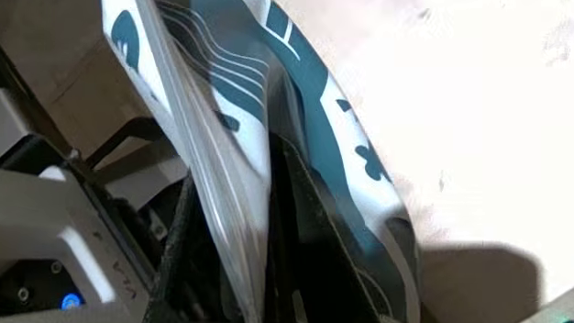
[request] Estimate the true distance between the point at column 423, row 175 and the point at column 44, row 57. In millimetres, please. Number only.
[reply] 1157
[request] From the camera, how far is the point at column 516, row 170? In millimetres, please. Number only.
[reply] 292
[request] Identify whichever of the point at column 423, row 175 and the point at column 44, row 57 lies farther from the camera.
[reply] point at column 44, row 57
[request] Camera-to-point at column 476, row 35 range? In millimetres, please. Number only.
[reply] 303
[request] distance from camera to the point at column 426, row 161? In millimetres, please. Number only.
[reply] 302
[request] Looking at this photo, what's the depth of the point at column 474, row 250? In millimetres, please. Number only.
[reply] 292
